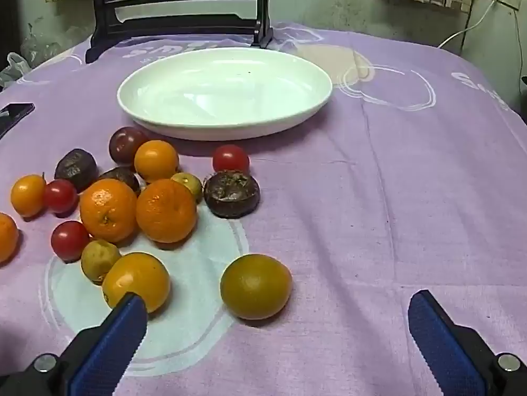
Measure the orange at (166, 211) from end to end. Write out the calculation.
True size ≈ 4.4 cm
Opposite edges: (166, 178), (166, 243)
Apparent size = 243 - 178 = 65 px
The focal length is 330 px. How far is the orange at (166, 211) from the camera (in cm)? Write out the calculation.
Depth = focal length * true size / apparent size = 330 * 4.4 / 65 = 22.3 cm
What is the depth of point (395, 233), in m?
0.240
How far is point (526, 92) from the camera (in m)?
1.031
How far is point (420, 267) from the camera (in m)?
0.215
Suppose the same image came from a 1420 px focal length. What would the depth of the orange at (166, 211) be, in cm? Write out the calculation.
Depth = focal length * true size / apparent size = 1420 * 4.4 / 65 = 96.1 cm
